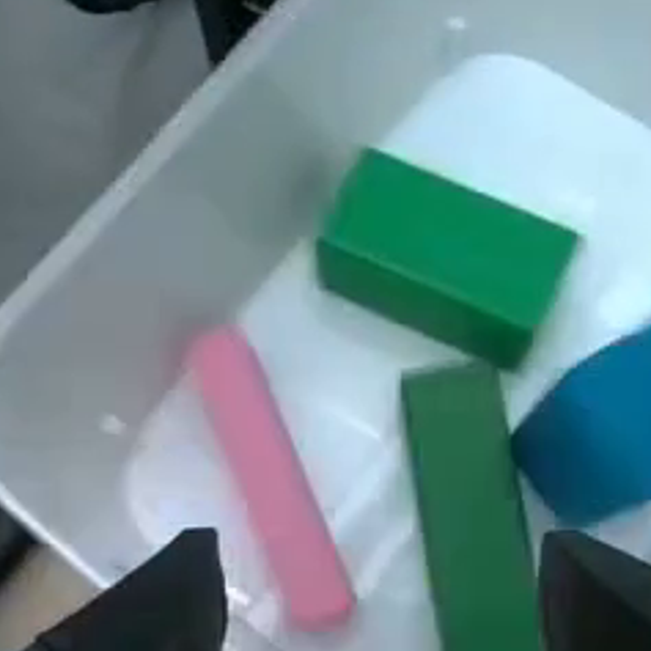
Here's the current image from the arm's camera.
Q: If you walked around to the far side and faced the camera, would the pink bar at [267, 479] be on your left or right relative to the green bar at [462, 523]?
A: right
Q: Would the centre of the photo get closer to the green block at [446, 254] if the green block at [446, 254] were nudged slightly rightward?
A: no
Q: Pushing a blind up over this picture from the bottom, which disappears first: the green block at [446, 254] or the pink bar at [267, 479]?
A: the pink bar
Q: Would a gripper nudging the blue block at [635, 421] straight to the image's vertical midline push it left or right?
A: left
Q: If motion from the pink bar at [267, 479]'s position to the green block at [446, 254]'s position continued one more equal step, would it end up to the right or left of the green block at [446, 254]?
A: right
